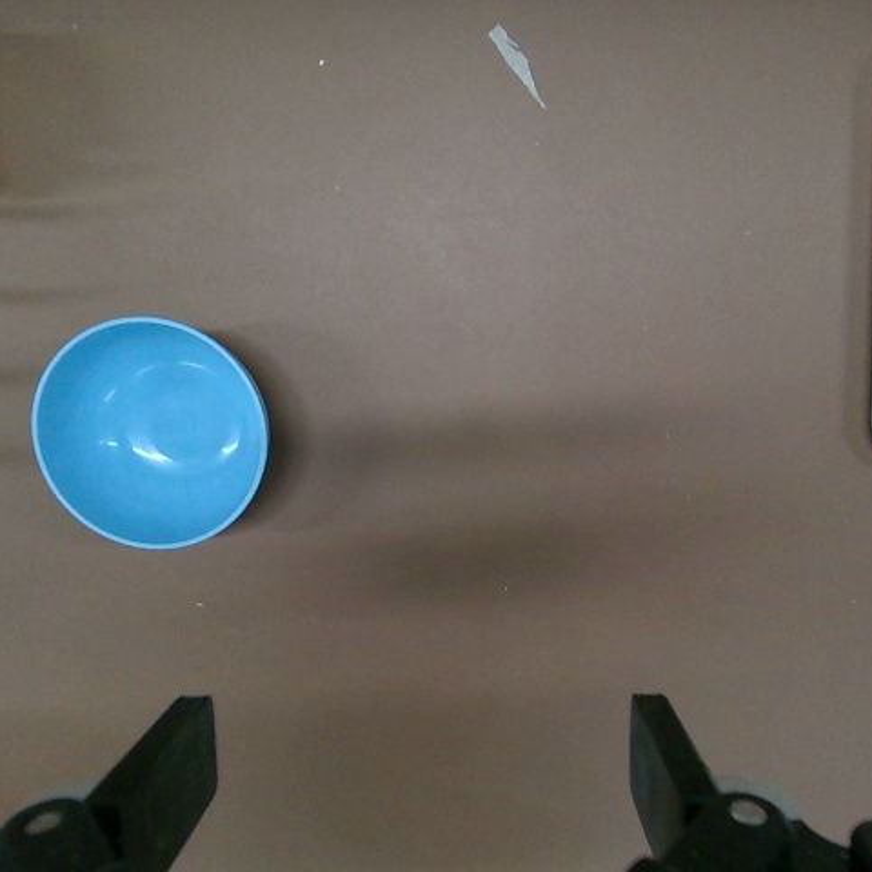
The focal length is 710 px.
If I want the fingers aimed exactly at the blue bowl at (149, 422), how do I shift them without going forward? Report lengths in centimetres. 18.7 centimeters left; 5.2 centimeters up
Determine if the end effector, advanced 11 centimeters along its pointing direction, would still be short of the blue bowl. Yes
